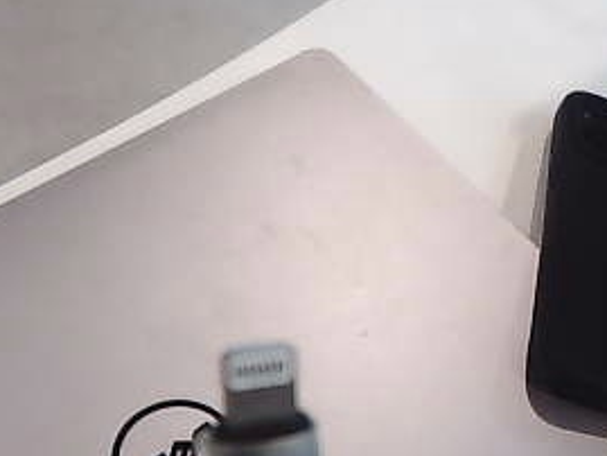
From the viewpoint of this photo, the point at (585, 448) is 13.5 in away.
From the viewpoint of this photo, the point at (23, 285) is 13.8 in away.
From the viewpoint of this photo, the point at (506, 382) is 14.0 in away.
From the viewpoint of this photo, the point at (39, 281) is 13.9 in away.
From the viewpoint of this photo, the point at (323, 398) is 13.4 in away.
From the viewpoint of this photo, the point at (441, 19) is 19.3 in away.
